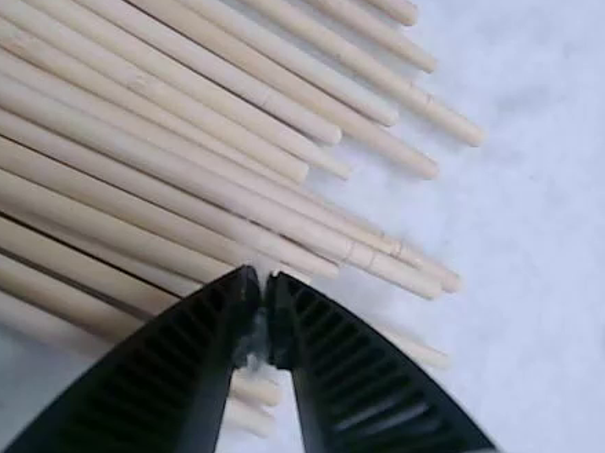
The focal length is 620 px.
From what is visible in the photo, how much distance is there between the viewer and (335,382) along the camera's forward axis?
10.0 cm

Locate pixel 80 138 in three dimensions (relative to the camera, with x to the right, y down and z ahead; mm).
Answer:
(-50, -20, 141)

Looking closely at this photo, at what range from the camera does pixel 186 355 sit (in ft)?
0.35

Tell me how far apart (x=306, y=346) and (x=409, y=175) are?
84 millimetres

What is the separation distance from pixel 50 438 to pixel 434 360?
10.9 cm

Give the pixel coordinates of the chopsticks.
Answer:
[99,117]

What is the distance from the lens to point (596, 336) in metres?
0.20

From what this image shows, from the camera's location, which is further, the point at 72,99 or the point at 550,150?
the point at 550,150

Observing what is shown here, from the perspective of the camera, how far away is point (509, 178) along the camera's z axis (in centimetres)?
18.9

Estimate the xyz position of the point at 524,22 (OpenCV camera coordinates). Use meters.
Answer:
(0.069, -0.063, 0.192)

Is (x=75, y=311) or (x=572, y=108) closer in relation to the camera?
(x=75, y=311)

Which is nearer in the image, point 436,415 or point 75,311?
point 436,415

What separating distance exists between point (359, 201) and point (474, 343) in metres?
0.06

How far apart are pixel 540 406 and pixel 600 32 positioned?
0.12 metres

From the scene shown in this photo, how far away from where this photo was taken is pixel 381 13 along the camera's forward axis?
17.3 cm

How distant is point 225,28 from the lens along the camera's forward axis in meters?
0.16

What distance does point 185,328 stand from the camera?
11.5cm

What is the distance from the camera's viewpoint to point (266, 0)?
0.16 meters
